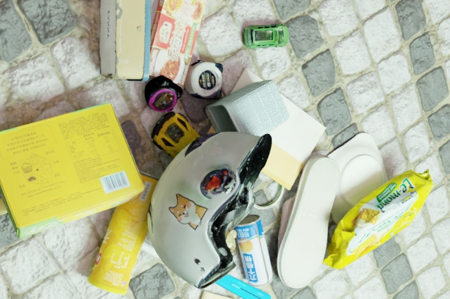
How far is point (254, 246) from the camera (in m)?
1.20
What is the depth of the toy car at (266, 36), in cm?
114.7
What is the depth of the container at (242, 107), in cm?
111.9
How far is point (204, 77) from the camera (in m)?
1.09
